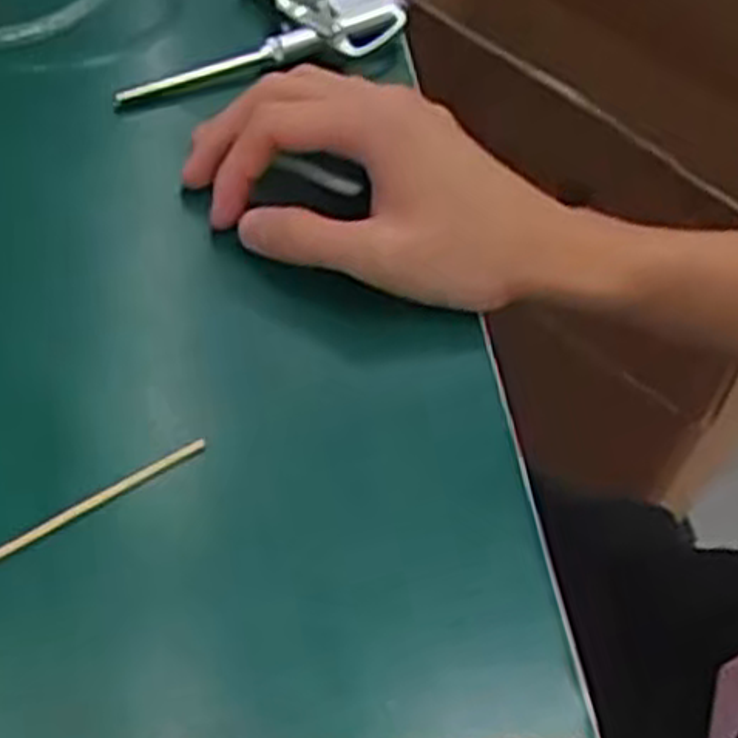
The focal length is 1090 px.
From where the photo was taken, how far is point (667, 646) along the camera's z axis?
0.609 m

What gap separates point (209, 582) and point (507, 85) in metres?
0.561

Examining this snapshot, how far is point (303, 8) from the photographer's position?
0.524 metres

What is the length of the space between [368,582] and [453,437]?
133 millimetres

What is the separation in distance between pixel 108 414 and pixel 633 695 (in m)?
0.359

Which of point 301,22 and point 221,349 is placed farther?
point 221,349

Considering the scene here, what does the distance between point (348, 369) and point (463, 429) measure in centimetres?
11.3

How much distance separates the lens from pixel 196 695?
2.716ft

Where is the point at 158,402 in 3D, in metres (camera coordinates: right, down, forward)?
(-0.142, 0.022, 0.722)

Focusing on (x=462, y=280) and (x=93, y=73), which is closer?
(x=462, y=280)

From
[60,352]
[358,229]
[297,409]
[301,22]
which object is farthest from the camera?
[297,409]

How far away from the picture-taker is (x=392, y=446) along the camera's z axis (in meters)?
0.824

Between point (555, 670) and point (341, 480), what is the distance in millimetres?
231

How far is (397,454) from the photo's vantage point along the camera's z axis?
2.716 ft

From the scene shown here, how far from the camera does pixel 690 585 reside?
0.613m

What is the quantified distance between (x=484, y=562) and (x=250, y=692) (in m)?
0.208

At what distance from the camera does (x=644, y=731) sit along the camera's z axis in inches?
23.45

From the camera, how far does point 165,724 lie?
816 millimetres

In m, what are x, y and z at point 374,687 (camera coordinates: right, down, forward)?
(0.003, 0.252, 0.865)

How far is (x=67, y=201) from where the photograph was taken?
1.918 ft

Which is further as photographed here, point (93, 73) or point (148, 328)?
point (148, 328)

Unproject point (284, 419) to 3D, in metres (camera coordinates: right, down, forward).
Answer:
(-0.061, 0.036, 0.782)

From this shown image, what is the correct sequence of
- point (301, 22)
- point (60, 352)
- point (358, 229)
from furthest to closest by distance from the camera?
1. point (60, 352)
2. point (301, 22)
3. point (358, 229)
